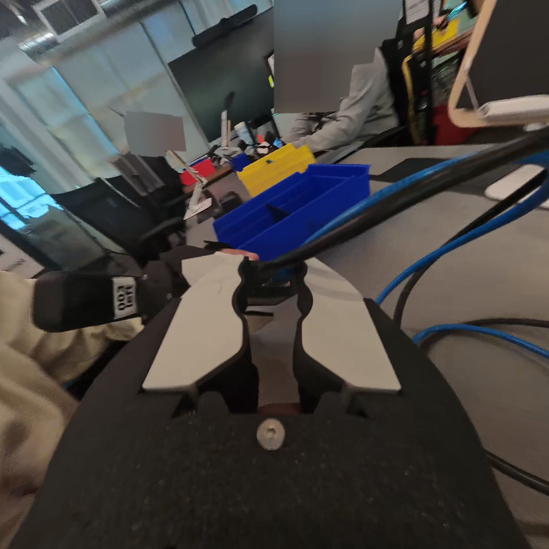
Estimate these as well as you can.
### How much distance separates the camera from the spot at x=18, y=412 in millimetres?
278 mm.

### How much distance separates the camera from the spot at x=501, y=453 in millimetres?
162 mm.

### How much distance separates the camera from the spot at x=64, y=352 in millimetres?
364 mm.

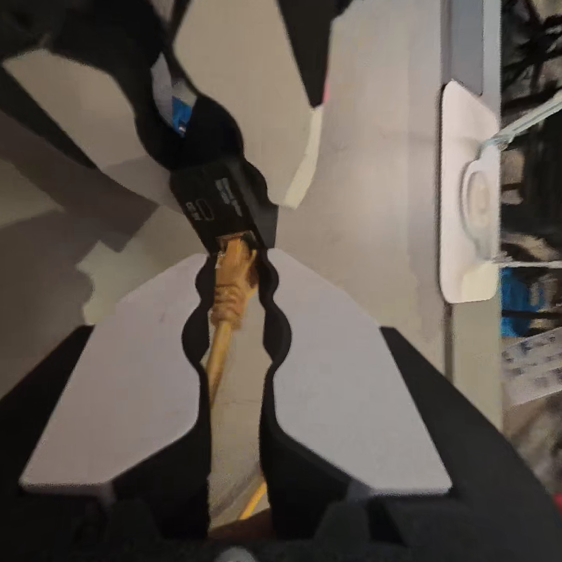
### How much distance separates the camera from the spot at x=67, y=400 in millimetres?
72 mm.

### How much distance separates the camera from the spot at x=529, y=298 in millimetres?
2136 mm.

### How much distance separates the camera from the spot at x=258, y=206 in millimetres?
139 mm.

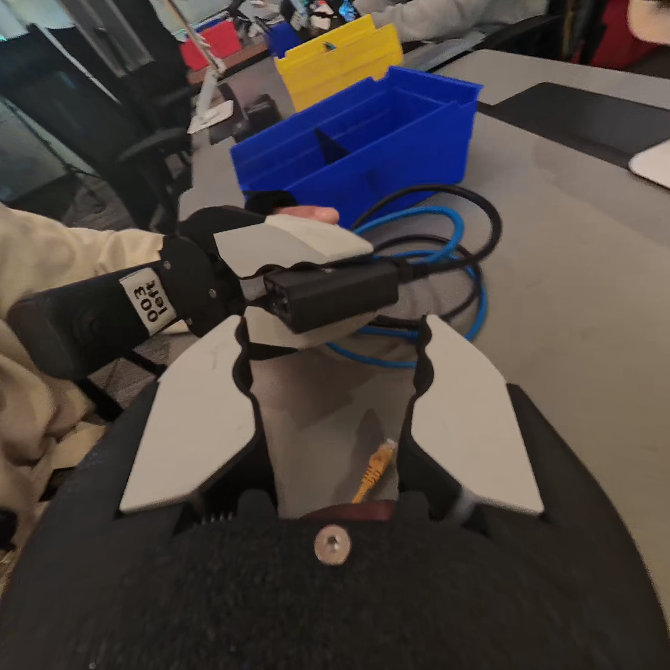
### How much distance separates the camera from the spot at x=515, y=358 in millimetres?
247 mm.

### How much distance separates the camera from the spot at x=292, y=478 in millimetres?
243 mm.

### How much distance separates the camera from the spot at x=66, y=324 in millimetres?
144 mm.

